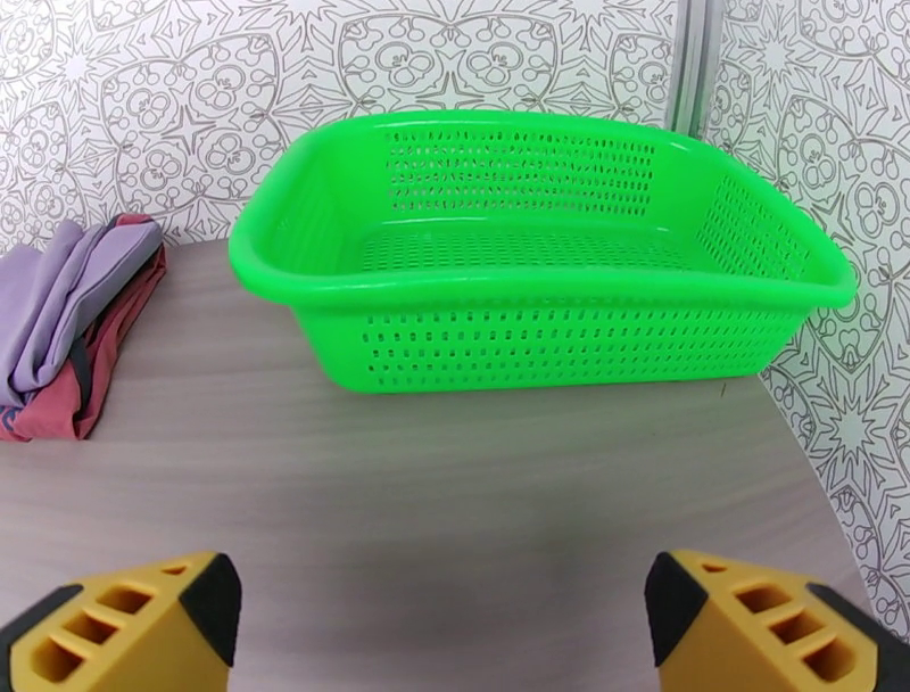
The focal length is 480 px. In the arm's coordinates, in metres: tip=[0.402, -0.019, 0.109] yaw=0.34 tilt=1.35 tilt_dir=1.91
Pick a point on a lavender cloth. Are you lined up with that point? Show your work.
Lavender cloth: at (55, 291)
Where the gripper would land if it went straight down: (463, 674)
Offset right in the picture ~ -0.286 m
Offset up in the picture ~ 0.176 m
Picture right, in the arm's axes = (cos(yaw), sin(yaw)) = (cos(0.34), sin(0.34)) = (0.943, 0.333)
Picture up, in the arm's axes = (-sin(yaw), cos(yaw)) = (-0.333, 0.943)
Move = offset right * picture right + offset up * picture up = -0.286 * (0.943, 0.333) + 0.176 * (-0.333, 0.943) = (-0.328, 0.071) m
New position = tip + move = (0.402, -0.019) + (-0.328, 0.071) = (0.074, 0.052) m
Distance to move = sqrt((-0.328)**2 + 0.071**2) = 0.336 m
Lined up (within 0.02 m)? 0.336 >= 0.02, so no
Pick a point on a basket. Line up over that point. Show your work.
Basket: at (444, 250)
Where the gripper would land if it went straight down: (463, 674)
Offset right in the picture ~ -0.010 m
Offset up in the picture ~ 0.295 m
Picture right, in the arm's axes = (cos(yaw), sin(yaw)) = (cos(0.34), sin(0.34)) = (0.943, 0.333)
Picture up, in the arm's axes = (-sin(yaw), cos(yaw)) = (-0.333, 0.943)
Move = offset right * picture right + offset up * picture up = -0.010 * (0.943, 0.333) + 0.295 * (-0.333, 0.943) = (-0.108, 0.275) m
New position = tip + move = (0.402, -0.019) + (-0.108, 0.275) = (0.294, 0.256) m
Distance to move = sqrt((-0.108)**2 + 0.275**2) = 0.295 m
Lined up already (within 0.02 m)? 0.295 >= 0.02, so no
